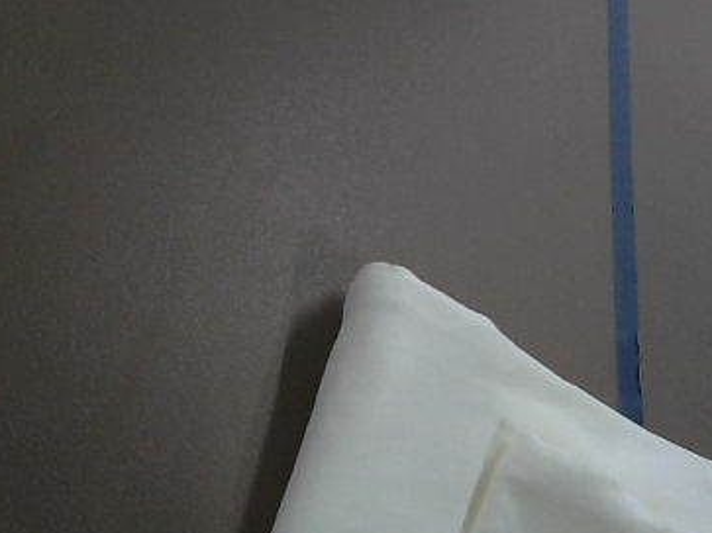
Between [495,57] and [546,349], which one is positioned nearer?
[546,349]

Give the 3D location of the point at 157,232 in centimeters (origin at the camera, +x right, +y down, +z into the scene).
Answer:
(-4.3, -0.7, 20.1)

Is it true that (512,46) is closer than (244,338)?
No

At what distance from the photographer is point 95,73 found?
0.205m

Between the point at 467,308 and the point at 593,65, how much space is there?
0.397 ft

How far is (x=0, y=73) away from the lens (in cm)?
19.4

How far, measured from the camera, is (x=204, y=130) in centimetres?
21.5

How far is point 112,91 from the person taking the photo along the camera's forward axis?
0.206 metres

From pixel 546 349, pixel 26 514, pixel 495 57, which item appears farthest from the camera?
pixel 495 57

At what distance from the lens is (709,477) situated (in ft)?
0.849

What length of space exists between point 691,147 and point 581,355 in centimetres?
10.8

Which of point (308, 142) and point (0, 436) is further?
point (308, 142)

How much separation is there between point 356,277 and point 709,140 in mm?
175

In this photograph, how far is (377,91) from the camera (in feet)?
0.812

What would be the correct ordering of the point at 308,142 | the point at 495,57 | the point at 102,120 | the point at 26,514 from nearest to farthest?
the point at 26,514 → the point at 102,120 → the point at 308,142 → the point at 495,57

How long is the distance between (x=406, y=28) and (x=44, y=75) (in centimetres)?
10.5

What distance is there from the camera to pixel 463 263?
245 millimetres

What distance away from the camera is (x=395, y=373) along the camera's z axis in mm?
210

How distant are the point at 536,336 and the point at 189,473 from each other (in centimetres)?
10.7

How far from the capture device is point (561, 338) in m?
0.255

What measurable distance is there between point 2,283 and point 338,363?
0.072 meters

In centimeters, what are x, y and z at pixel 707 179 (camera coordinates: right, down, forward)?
(12.5, -3.1, 31.9)

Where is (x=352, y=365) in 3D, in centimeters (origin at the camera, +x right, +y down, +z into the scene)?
(-0.1, 2.2, 20.7)
